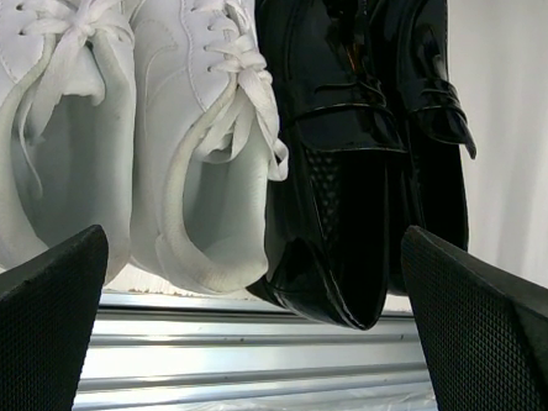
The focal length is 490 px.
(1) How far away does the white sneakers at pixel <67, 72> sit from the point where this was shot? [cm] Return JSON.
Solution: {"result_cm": 19.0}
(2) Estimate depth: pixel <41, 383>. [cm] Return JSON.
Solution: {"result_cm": 10.6}
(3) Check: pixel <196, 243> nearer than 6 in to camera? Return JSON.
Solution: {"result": false}
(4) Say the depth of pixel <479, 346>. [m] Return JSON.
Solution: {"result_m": 0.102}
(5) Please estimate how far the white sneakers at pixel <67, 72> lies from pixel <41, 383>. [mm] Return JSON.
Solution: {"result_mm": 129}
